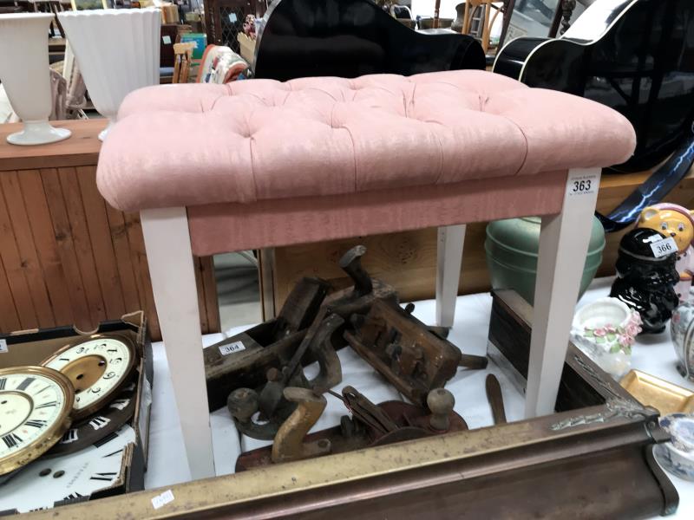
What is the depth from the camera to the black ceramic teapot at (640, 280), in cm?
100.0
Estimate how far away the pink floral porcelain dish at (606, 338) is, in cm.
89.8
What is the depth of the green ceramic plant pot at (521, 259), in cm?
97.5
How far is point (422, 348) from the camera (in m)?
0.83
